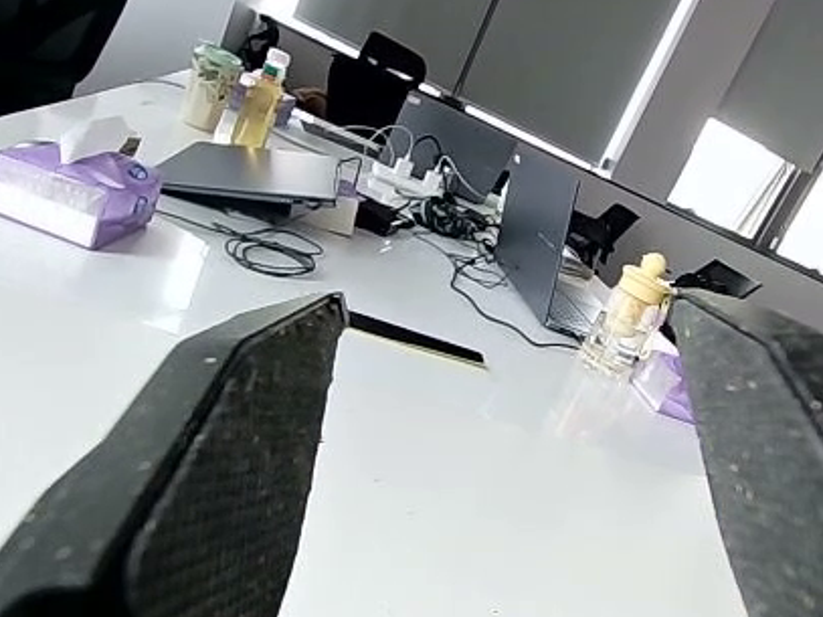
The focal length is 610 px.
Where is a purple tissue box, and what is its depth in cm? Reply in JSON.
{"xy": [67, 193], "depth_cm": 53.7}
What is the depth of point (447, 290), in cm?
91.3
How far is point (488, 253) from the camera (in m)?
1.25
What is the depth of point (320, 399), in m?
0.09
